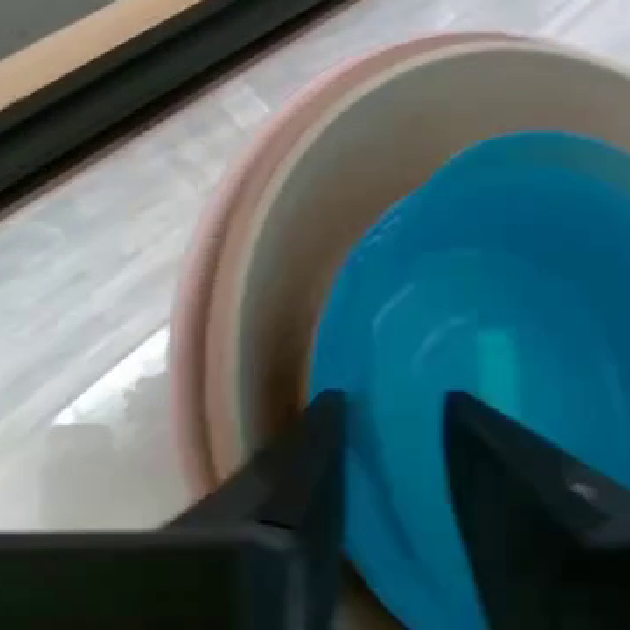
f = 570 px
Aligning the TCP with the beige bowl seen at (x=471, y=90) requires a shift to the right.
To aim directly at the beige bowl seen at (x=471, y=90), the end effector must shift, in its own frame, up.
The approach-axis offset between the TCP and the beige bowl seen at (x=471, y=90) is 4 cm.
